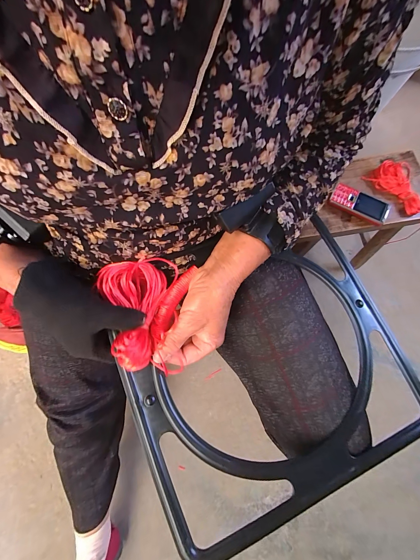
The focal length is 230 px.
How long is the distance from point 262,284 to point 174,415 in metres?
0.19

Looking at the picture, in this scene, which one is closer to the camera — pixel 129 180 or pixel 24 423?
pixel 129 180

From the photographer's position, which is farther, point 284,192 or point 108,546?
point 108,546

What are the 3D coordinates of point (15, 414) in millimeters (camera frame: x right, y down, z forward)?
(-584, 405, 706)

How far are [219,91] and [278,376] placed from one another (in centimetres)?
29.2

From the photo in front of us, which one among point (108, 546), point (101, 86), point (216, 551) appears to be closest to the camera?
point (101, 86)

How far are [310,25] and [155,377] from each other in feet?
1.05

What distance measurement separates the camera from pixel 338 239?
0.91 meters

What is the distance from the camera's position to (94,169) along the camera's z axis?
0.560 feet

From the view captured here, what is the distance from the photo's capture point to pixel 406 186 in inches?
21.46

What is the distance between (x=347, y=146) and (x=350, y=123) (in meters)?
0.03

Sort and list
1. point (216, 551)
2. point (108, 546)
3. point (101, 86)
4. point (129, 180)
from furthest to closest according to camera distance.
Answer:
point (108, 546) → point (216, 551) → point (129, 180) → point (101, 86)

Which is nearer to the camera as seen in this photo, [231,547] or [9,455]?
[231,547]

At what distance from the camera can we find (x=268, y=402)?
29.8 cm

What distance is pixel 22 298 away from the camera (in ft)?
0.74

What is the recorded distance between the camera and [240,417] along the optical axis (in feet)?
2.35

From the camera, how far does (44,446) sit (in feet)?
2.27

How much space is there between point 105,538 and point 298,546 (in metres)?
0.51

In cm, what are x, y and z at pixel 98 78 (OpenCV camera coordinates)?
(-6.2, -11.2, 13.0)

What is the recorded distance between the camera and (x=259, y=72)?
0.15m

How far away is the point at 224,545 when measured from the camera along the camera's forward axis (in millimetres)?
233

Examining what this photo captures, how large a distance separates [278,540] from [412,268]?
1144 mm

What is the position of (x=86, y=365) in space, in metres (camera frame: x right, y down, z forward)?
(-0.205, 0.142, 0.390)
